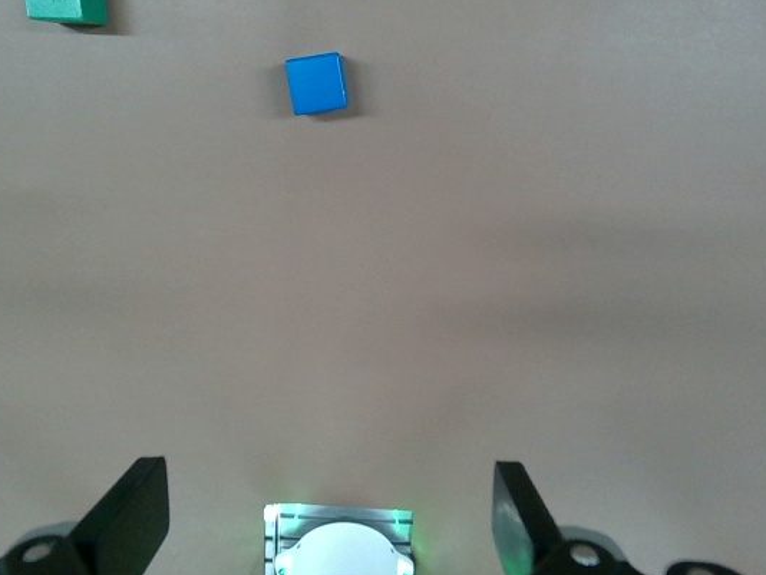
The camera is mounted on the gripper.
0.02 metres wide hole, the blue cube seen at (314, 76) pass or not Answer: Nope.
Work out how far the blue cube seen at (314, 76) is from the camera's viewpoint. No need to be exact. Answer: 0.51 metres.
